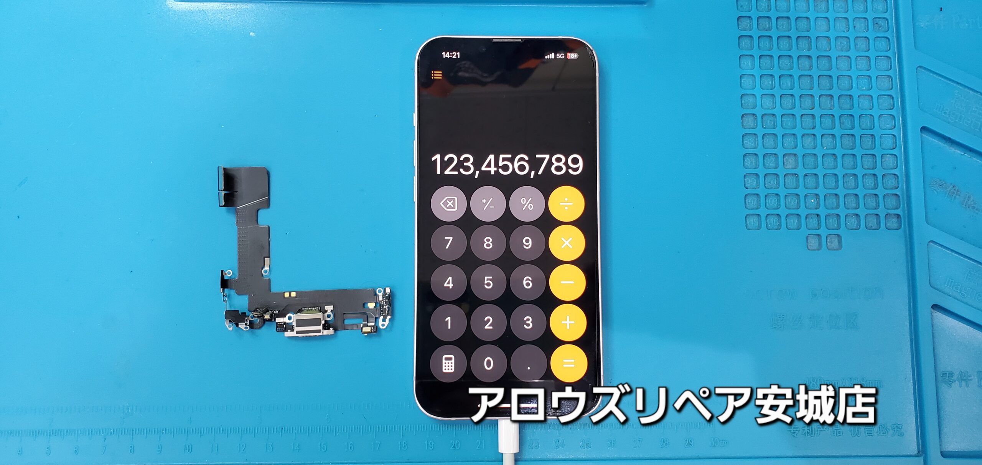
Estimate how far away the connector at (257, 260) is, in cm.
25.0
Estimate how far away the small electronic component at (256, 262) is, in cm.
25.0
